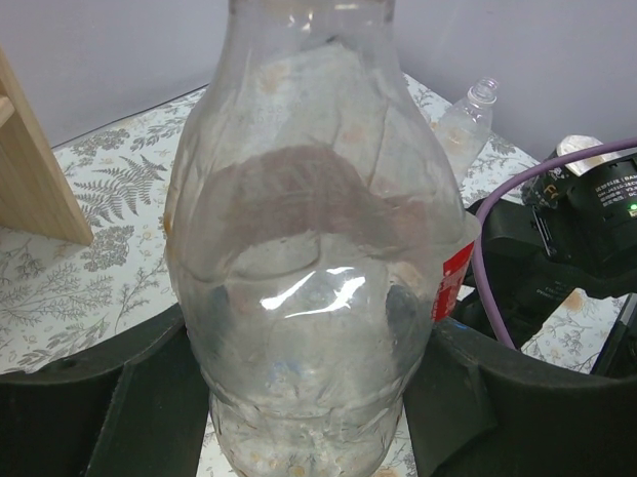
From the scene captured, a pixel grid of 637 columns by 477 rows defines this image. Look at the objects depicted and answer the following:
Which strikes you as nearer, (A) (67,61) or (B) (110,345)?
(B) (110,345)

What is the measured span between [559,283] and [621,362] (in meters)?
0.315

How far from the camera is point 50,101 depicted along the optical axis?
53.0 cm

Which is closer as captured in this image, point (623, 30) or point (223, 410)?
point (223, 410)

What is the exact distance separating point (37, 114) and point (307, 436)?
609 millimetres

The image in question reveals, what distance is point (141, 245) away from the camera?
49.1 cm

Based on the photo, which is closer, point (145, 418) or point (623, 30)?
point (145, 418)

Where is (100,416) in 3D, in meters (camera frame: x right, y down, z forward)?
(-0.034, 0.028, 0.062)

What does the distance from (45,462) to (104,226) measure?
0.502 metres

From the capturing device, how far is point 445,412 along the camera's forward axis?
88mm

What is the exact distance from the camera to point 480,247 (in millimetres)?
278

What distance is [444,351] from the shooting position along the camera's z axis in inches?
3.51

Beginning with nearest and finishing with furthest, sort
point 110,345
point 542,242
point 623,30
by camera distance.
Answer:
point 110,345 → point 542,242 → point 623,30

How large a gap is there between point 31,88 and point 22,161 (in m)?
0.199

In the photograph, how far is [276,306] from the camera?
7.5 centimetres

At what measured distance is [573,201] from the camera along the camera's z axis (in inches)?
11.64

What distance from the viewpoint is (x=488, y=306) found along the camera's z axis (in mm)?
281

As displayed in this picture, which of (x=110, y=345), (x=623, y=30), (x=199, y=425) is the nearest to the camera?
(x=110, y=345)

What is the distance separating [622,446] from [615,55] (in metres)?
0.759

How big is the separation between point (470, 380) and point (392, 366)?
17 millimetres

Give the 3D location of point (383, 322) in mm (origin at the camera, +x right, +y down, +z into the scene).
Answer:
(13, 16, 79)

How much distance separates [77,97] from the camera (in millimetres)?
554

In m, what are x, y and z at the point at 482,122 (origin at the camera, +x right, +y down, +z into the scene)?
(0.191, -0.134, 0.470)
